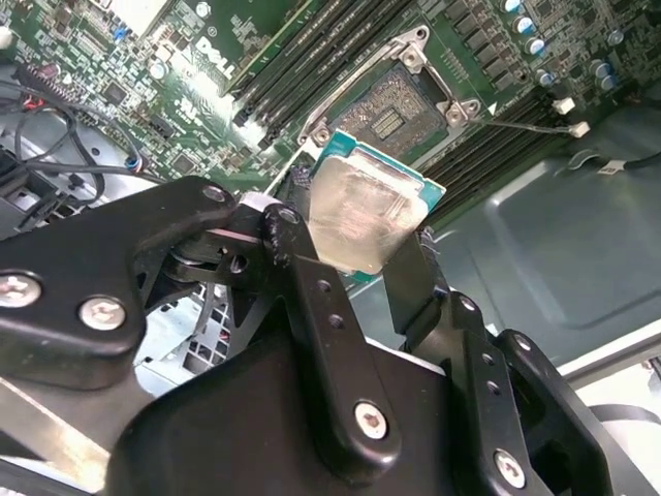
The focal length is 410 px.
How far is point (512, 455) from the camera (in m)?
0.070
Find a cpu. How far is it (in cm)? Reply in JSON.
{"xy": [360, 212], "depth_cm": 14.5}
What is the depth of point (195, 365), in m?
0.301
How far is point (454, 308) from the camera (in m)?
0.117
